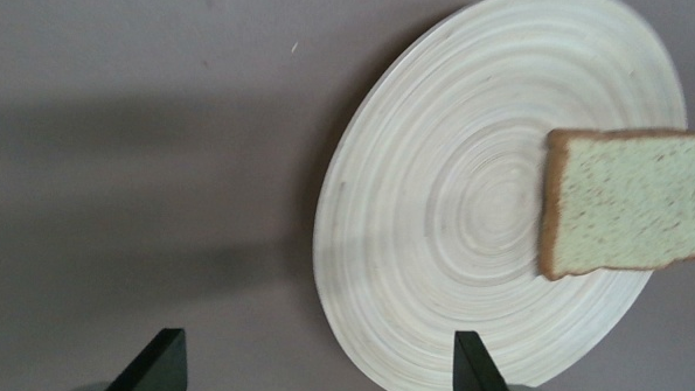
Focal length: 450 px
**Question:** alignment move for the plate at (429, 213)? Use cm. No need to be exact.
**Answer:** Translate 6 centimetres right and 2 centimetres up.

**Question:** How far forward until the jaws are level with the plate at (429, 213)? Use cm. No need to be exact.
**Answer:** That'd be 14 centimetres.

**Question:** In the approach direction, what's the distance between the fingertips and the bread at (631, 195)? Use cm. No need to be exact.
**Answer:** 17 centimetres forward.

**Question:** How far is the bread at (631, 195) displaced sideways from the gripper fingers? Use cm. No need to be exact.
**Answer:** Should be 21 centimetres right.

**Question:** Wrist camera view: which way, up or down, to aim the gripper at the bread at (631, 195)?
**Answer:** Move the hand up.

